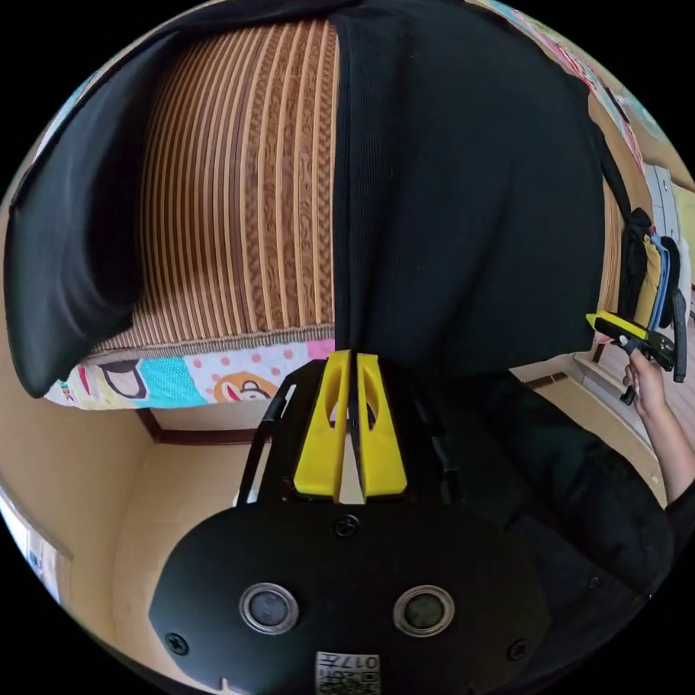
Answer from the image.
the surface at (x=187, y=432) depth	34.0 inches
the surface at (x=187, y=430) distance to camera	34.1 inches
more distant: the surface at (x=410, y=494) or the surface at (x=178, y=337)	The surface at (x=178, y=337)
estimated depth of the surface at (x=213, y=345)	5.9 inches
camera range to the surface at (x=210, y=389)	6.6 inches
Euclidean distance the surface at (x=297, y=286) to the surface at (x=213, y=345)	3.1 inches
